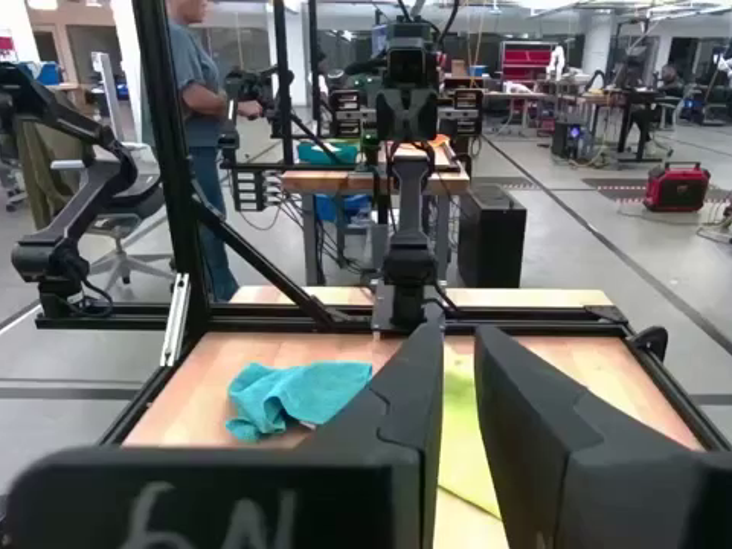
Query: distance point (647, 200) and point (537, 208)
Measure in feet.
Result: ~3.4ft.
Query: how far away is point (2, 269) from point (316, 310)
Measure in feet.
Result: ~10.9ft.
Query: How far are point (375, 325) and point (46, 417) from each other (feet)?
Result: ~5.8ft.
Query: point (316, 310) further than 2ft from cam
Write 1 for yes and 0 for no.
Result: 1
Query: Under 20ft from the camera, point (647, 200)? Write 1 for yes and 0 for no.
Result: 1
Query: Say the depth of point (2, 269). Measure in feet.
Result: ~10.9ft.
